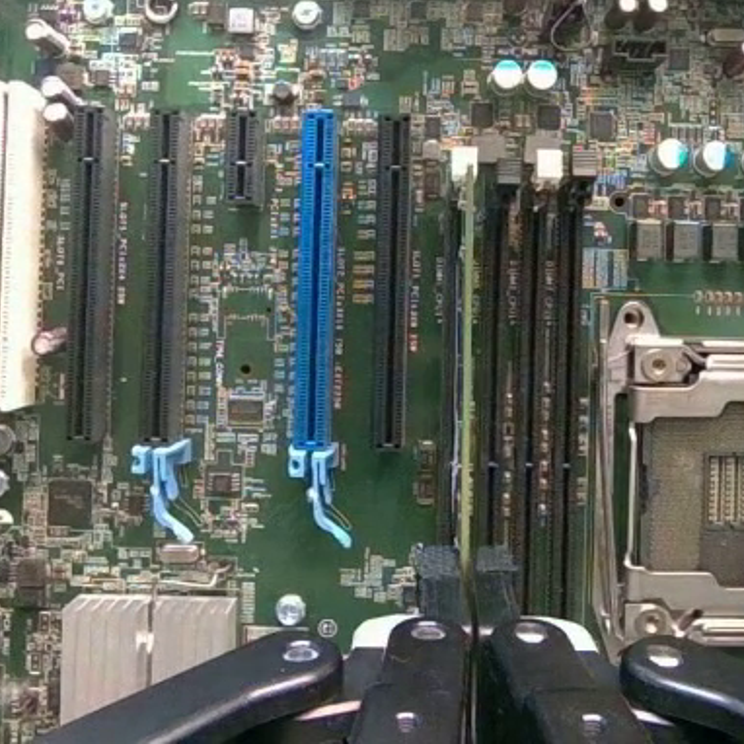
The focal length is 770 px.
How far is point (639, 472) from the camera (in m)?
0.211
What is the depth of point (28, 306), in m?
0.205
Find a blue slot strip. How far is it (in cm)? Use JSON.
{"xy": [316, 277], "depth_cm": 20.8}
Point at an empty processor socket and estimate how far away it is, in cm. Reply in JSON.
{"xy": [739, 482], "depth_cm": 21.1}
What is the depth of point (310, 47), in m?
0.215
